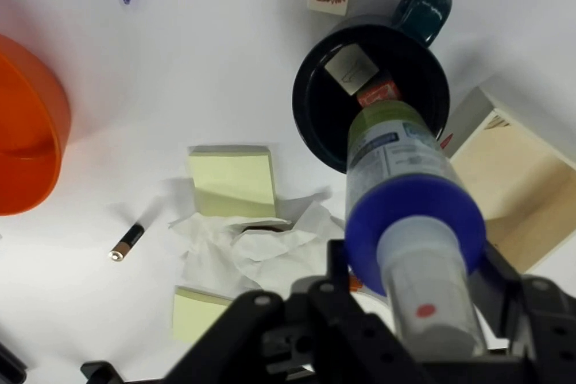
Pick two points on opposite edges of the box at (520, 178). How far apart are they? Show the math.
True size ≈ 14.7 cm
Edges: (458, 108), (571, 236)
Size in pixels = √((571 − 458)² + (236 − 108)²) = 171 px
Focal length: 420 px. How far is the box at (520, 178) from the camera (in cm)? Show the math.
Depth = focal length × true size / size in pixels = 420 × 14.7 / 171 = 36.1 cm
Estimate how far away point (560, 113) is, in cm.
36.6
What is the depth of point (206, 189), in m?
0.418
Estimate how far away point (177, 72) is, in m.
0.371
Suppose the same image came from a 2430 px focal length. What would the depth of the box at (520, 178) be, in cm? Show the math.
Depth = focal length × true size / size in pixels = 2430 × 14.7 / 171 = 208.9 cm
